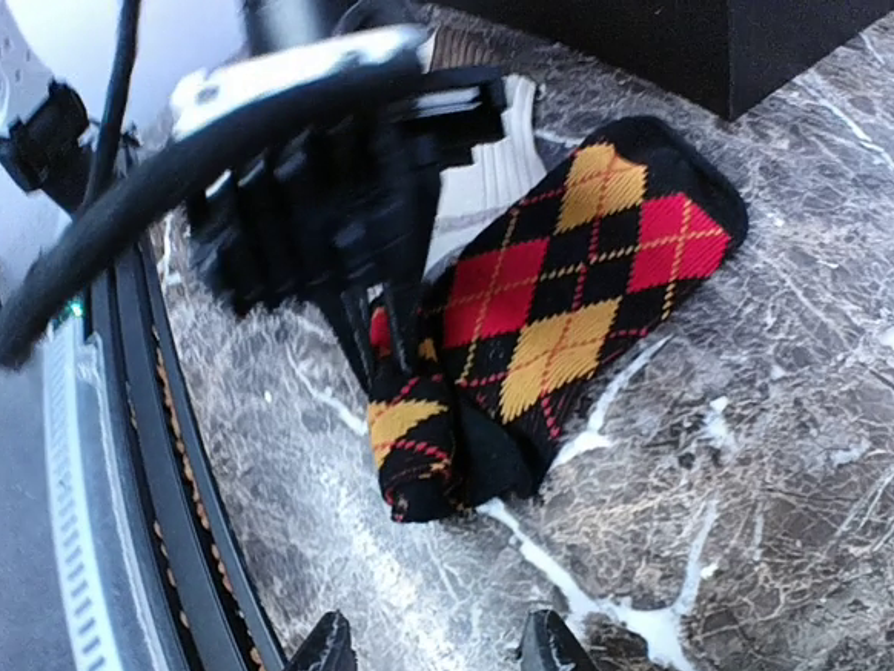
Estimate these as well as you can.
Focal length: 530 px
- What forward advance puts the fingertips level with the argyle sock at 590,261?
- The approach depth from the fingertips to the argyle sock at 590,261 is about 12 centimeters.
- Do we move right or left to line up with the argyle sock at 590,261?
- Horizontally, the argyle sock at 590,261 is offset from the gripper to the right.
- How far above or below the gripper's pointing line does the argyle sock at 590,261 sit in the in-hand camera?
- According to the wrist camera, the argyle sock at 590,261 sits relative to the claw's center line at 4 centimeters up.
